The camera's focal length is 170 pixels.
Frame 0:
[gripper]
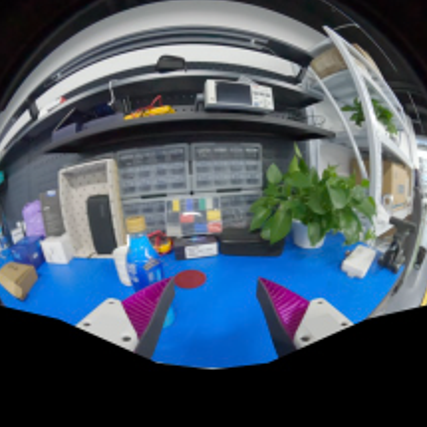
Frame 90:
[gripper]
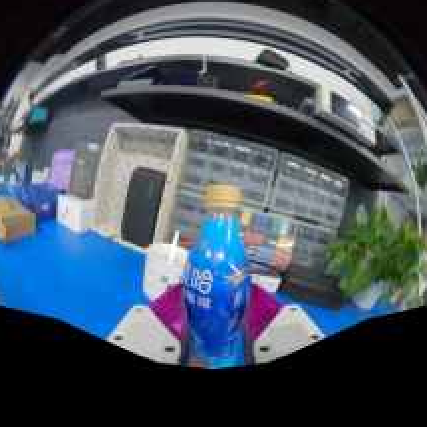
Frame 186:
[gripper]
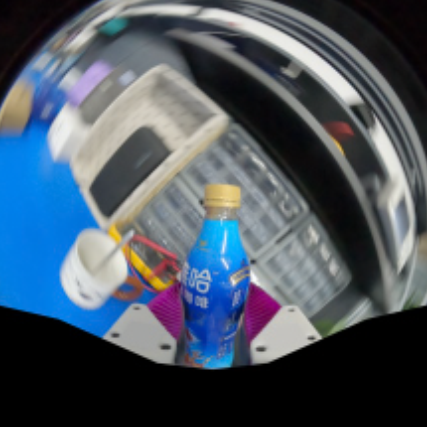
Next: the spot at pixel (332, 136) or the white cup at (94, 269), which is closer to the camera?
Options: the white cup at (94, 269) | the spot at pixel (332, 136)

the white cup at (94, 269)

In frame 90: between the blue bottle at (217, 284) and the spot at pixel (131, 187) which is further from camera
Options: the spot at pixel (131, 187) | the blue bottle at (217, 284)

the spot at pixel (131, 187)

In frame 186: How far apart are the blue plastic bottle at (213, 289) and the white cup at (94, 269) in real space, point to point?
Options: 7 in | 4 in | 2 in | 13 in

7 in

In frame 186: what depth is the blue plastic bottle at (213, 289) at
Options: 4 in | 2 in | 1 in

4 in

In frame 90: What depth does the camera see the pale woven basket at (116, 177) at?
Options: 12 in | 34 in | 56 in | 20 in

20 in

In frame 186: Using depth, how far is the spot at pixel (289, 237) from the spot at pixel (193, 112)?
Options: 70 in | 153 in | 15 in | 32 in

15 in

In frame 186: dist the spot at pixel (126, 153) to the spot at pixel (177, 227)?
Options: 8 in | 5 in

8 in

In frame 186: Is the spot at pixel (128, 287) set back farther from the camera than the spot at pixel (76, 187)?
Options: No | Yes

No

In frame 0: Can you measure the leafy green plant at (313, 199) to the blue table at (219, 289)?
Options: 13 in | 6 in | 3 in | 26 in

13 in

